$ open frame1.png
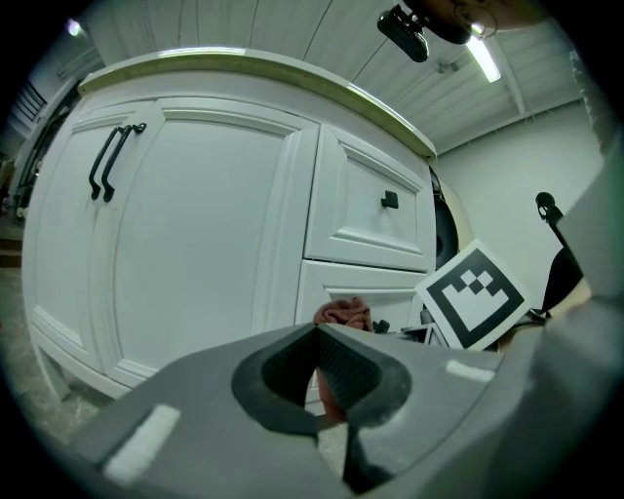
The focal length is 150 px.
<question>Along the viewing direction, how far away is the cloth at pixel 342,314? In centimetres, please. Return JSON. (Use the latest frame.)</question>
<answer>{"answer_cm": 15.9}</answer>
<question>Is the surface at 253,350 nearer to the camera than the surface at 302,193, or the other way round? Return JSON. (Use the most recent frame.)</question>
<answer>{"answer": "surface at 253,350"}</answer>
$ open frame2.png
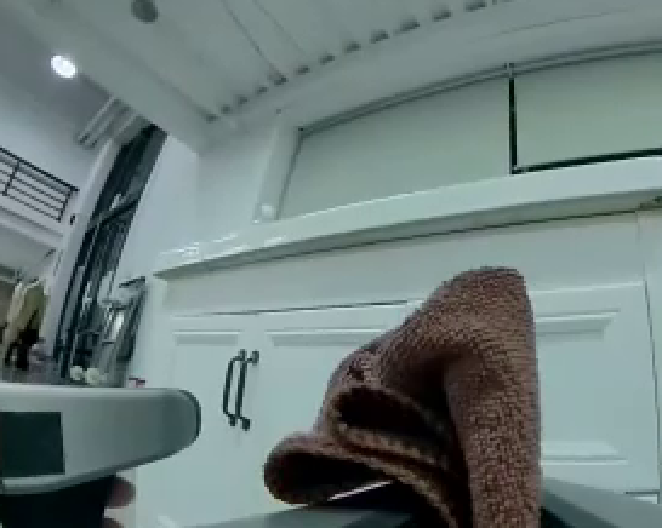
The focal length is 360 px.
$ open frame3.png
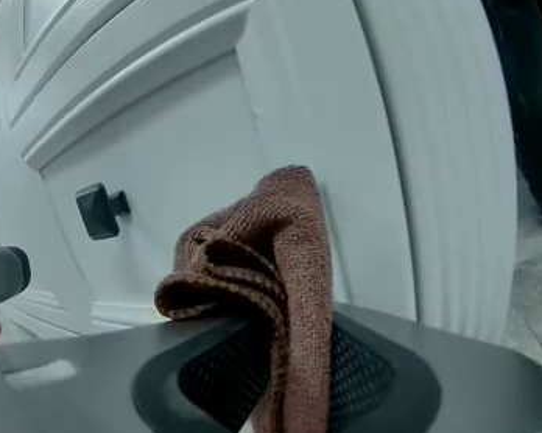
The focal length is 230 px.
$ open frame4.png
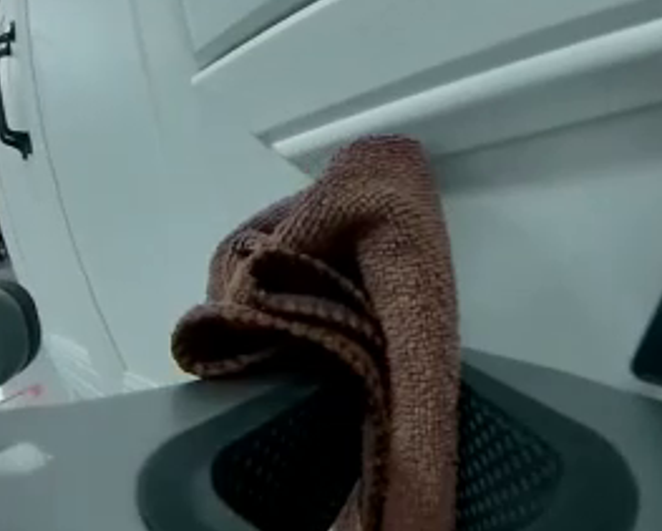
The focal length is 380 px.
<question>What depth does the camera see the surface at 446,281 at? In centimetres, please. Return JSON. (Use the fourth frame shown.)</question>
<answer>{"answer_cm": 8.2}</answer>
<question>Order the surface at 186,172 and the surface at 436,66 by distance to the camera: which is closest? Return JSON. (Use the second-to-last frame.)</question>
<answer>{"answer": "surface at 436,66"}</answer>
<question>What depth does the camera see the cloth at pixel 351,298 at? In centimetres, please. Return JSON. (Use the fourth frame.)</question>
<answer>{"answer_cm": 8.5}</answer>
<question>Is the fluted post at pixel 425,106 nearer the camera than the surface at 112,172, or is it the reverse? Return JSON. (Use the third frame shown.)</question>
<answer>{"answer": "fluted post at pixel 425,106"}</answer>
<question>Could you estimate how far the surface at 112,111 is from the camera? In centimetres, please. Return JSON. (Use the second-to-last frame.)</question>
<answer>{"answer_cm": 11.0}</answer>
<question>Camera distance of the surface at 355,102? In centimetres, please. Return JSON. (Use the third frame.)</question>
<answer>{"answer_cm": 7.5}</answer>
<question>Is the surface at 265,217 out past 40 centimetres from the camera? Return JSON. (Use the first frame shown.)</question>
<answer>{"answer": false}</answer>
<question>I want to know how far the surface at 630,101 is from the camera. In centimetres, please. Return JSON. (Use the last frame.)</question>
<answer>{"answer_cm": 5.7}</answer>
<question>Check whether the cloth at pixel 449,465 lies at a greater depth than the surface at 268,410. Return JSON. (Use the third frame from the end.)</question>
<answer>{"answer": false}</answer>
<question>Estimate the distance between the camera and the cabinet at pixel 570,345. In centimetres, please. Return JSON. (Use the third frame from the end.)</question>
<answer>{"answer_cm": 31.7}</answer>
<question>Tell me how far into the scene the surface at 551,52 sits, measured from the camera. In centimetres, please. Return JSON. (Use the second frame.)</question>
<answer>{"answer_cm": 182.2}</answer>
